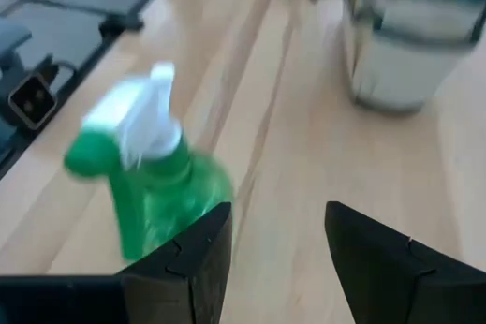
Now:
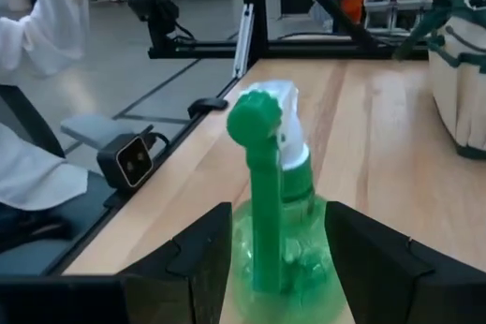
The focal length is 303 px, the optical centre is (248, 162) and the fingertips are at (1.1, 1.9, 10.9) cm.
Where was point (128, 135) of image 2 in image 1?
[19, 72]
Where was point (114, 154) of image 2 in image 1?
[6, 95]
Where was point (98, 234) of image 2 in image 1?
[4, 176]
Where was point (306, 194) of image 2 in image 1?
[186, 164]
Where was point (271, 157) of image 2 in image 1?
[121, 183]
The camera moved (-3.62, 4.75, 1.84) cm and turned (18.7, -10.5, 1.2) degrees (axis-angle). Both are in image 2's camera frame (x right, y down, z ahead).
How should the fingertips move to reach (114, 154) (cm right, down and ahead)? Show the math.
In image 1: (6, 95)
Lens distortion: small
With the camera's turn undone = (6, 95) rotated by (-18.7, 10.5, -1.2) degrees = (89, 201)
Parallax in y = 201 - 154 = 47 px
Pixels from centre = 201 - 162 = 39 px
Depth = (focal length × move down - pixels from centre × move ahead) / parallax = (303 × 4.75 - 39 × 1.84) / 47 = (1439.25 - 71.76) / 47 = 1367.49 / 47 = 29.1 cm
Right of the camera = (x - centre x) × depth / focal length = (114 - 248) × 29.1 / 303 = -12.9 cm
Down from the camera = (y - centre y) × depth / focal length = (154 - 162) × 29.1 / 303 = -0.8 cm
Offset = (right, down, depth) - fingertips = (-12.9, -0.8, 29.1) - (1.1, 1.9, 10.9) = (-14.0, -2.7, 18.2) cm
Between the fingers? no
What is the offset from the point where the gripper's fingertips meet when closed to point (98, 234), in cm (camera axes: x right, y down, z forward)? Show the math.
In image 1: (4, 176)
Lens distortion: small
With the camera's turn undone = (4, 176) rotated by (-18.7, 10.5, -1.2) degrees = (73, 277)
Parallax in y = 277 - 234 = 43 px
Pixels from centre = 277 - 162 = 115 px
Depth = (focal length × move down - pixels from centre × move ahead) / parallax = (303 × 4.75 - 115 × 1.84) / 43 = (1439.25 - 211.6) / 43 = 1227.65 / 43 = 28.6 cm
Right of the camera ≈ -14.3 cm
Down from the camera ≈ 6.9 cm
Offset = (right, down, depth) - fingertips = (-14.3, 6.9, 28.6) - (1.1, 1.9, 10.9) = (-15.4, 5.0, 17.7) cm
Between the fingers? no
